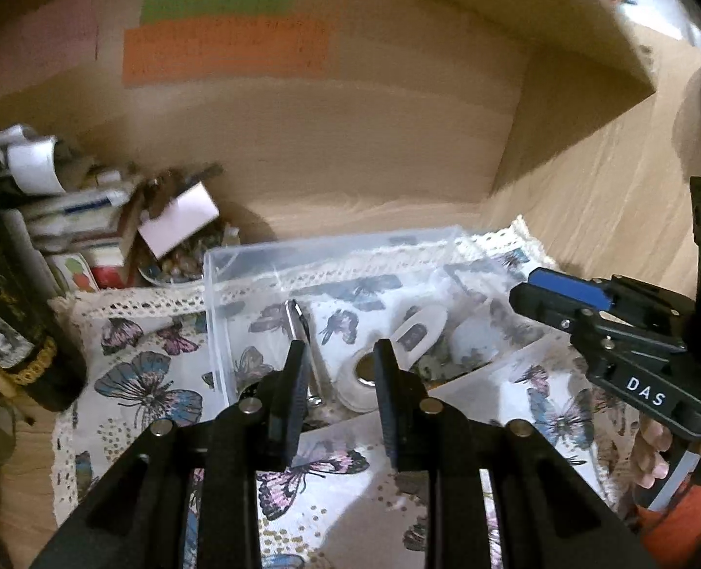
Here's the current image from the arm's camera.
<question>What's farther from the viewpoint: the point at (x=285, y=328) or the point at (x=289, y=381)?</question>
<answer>point at (x=285, y=328)</answer>
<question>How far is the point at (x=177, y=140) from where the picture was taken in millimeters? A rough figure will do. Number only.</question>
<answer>235</answer>
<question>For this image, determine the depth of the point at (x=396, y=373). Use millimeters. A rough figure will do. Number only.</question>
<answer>98</answer>
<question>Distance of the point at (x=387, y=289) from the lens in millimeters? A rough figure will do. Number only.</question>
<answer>328</answer>
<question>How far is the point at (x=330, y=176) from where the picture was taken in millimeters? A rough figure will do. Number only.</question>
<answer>340</answer>
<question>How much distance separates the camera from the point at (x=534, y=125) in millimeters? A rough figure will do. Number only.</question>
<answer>342</answer>
